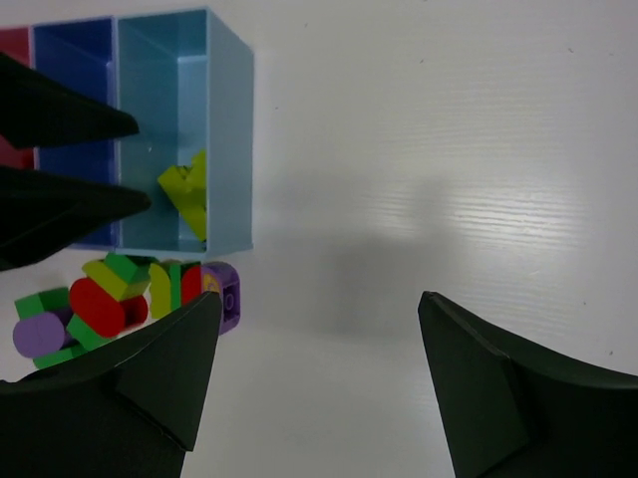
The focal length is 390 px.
Operator: If this photo were mirrored horizontally, on which side of the purple lego near [220, 278] would the gripper appear, right or left?
Robot: left
Operator: If the green brick near [54, 299] tows the purple lego near [220, 278] behind it, which way is the pair heading in the image, right or left?
Robot: left
Operator: Would panning the wrist camera slightly left bring the green brick near [54, 299] nearer the image centre?
Robot: yes
